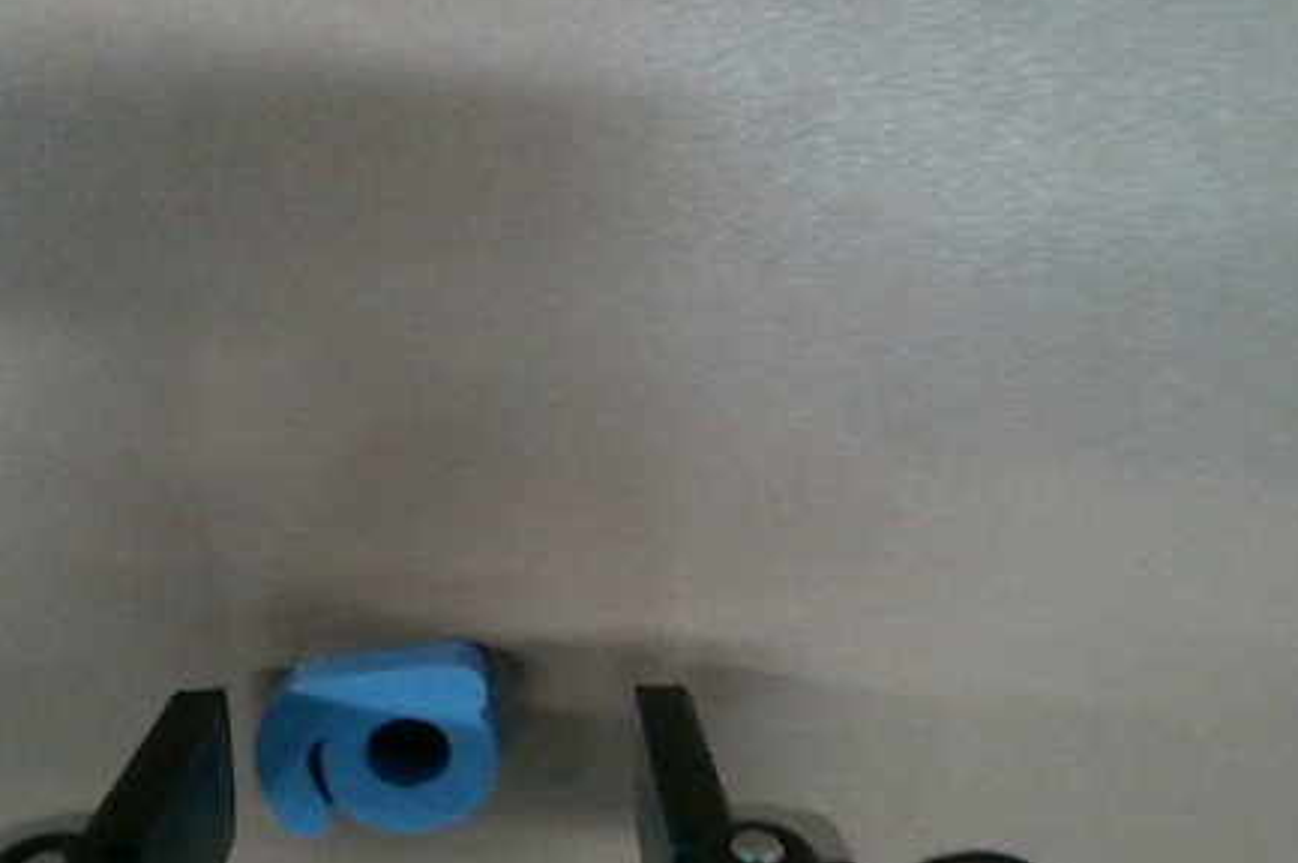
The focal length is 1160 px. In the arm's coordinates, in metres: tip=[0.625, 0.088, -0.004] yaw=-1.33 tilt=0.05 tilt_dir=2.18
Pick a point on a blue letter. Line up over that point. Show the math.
Blue letter: at (394, 750)
Spot straight below the gripper: (430, 738)
Gap right in the picture ≈ -0.005 m
Gap up in the picture ≈ 0.001 m
Picture right, in the arm's axes = (cos(yaw), sin(yaw)) = (cos(-1.33), sin(-1.33)) = (0.238, -0.971)
Picture up, in the arm's axes = (-sin(yaw), cos(yaw)) = (0.971, 0.238)
Move = gap right · picture right + gap up · picture up = -0.005 · (0.238, -0.971) + 0.001 · (0.971, 0.238) = (0.000, 0.005) m
Goal = tip + move = (0.625, 0.088) + (0.000, 0.005) = (0.625, 0.093) m
Distance to move = √(0.000² + 0.005²) = 0.005 m
Lined up to begin with (within 0.02 m)? 0.005 < 0.02, so yes
